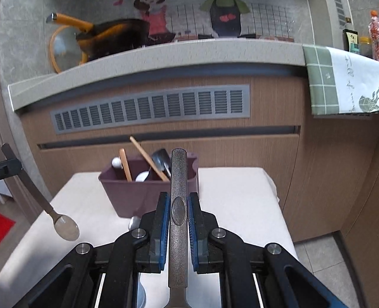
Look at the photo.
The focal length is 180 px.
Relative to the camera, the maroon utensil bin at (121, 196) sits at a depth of 32.5 centimeters.
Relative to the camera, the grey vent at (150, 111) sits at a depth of 43.9 centimeters.
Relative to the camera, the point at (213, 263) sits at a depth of 6.9 centimeters.
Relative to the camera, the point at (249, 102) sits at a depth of 41.1 centimeters.
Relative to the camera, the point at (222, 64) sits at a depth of 37.8 centimeters.
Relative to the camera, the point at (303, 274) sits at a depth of 5.1 centimeters.
